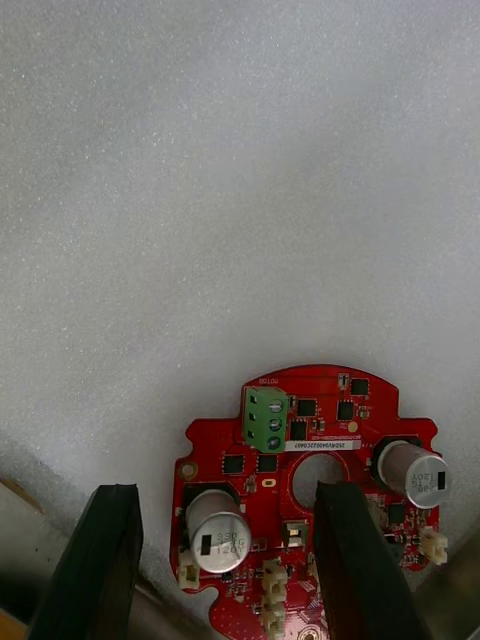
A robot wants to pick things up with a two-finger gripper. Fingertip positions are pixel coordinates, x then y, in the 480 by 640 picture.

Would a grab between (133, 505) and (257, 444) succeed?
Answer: No

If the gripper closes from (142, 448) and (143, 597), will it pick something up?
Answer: No

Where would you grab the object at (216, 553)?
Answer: [[146, 545], [273, 492]]

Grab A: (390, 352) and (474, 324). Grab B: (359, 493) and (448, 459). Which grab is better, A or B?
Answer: B

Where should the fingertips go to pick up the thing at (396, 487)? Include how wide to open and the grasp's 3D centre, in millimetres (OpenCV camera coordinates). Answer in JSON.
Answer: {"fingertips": [[375, 522], [429, 413]], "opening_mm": 39, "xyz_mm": [56, 51, 127]}

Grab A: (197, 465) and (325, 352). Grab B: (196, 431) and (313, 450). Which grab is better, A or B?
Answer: B

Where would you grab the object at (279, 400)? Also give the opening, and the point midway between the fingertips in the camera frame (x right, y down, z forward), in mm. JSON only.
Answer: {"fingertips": [[209, 408], [312, 420]], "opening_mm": 33, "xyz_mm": [10, 32, 118]}

